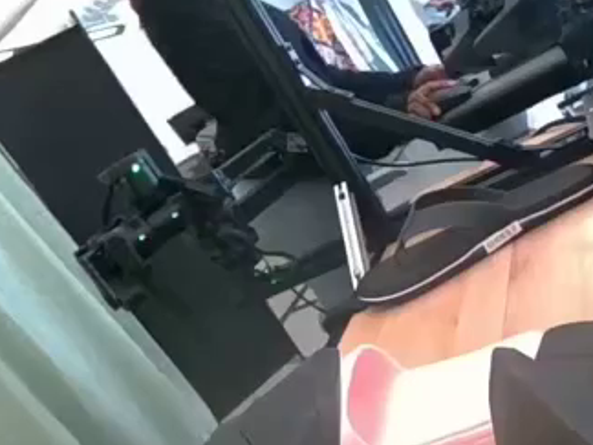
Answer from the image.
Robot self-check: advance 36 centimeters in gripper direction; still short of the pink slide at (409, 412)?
no
